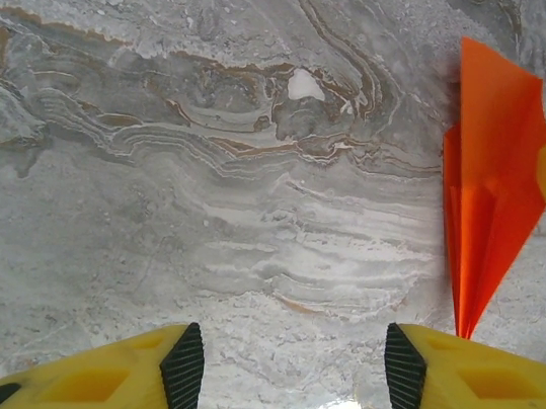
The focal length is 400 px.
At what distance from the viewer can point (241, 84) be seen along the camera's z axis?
0.20m

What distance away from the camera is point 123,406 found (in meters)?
0.06

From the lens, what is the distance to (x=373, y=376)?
20.0cm

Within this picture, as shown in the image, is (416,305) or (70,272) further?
(416,305)

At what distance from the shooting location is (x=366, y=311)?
0.20m

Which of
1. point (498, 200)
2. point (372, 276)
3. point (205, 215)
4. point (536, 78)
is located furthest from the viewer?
point (536, 78)

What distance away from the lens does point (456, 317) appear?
8.68 inches

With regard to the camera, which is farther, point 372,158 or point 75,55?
point 372,158

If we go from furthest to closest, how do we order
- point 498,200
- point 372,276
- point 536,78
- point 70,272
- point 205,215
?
point 536,78 → point 498,200 → point 372,276 → point 205,215 → point 70,272

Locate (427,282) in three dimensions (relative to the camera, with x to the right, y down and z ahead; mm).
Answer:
(88, 44, 222)

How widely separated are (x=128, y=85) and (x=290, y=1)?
0.332ft

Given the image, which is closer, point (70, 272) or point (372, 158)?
point (70, 272)

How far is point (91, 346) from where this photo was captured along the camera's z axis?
0.511 ft

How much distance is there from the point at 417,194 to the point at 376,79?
0.235ft

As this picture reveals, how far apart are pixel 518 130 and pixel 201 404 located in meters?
0.25

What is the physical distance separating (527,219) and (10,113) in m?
0.26

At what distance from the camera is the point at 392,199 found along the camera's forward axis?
22.1 cm

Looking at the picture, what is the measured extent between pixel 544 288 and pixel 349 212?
0.524 ft

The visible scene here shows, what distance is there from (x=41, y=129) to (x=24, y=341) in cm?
8.1

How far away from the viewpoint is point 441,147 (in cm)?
24.1

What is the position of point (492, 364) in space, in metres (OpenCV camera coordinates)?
(0.039, 0.028, 0.068)

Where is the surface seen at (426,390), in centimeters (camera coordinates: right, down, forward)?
(2.6, 3.2, 6.7)

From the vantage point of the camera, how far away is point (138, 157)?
0.17 metres
